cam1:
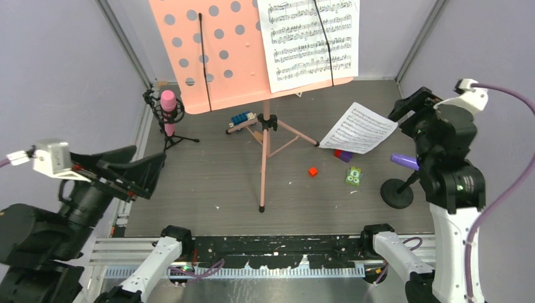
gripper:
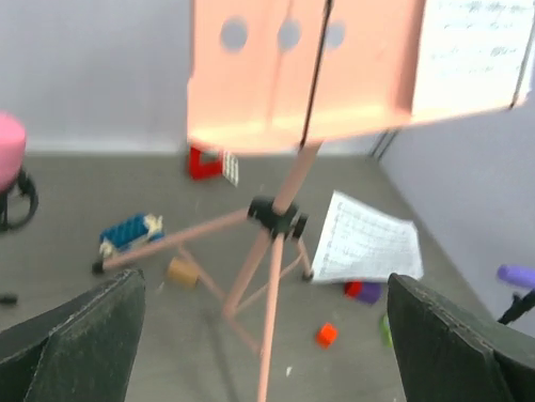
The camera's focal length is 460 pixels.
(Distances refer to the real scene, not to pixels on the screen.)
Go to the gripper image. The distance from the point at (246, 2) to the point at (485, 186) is 0.892 metres.
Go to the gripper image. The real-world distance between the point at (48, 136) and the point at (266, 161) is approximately 0.460 metres.
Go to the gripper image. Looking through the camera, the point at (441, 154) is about 1.110 metres away.
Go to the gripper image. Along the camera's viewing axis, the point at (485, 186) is 1.011 metres out.
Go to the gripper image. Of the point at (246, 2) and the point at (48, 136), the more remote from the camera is the point at (48, 136).
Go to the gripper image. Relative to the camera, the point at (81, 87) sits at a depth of 0.837 metres.
